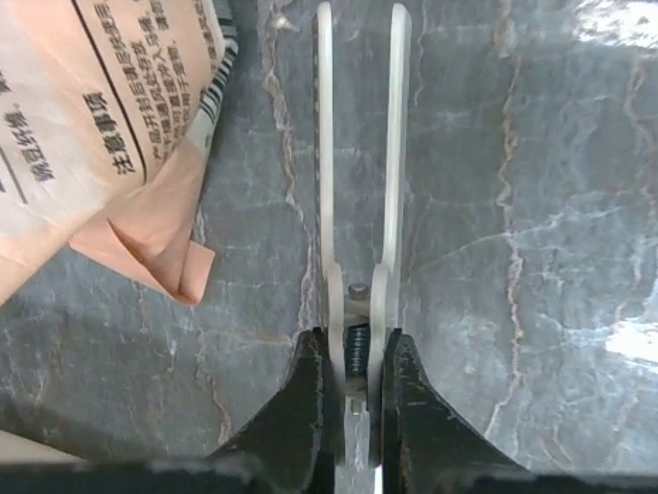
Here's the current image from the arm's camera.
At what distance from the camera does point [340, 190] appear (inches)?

7.7 in

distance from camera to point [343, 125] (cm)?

18.9 cm

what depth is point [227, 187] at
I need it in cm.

20.9 cm

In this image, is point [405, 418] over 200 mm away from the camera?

No

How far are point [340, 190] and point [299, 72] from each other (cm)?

3.8 cm

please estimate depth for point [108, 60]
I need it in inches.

5.3 in

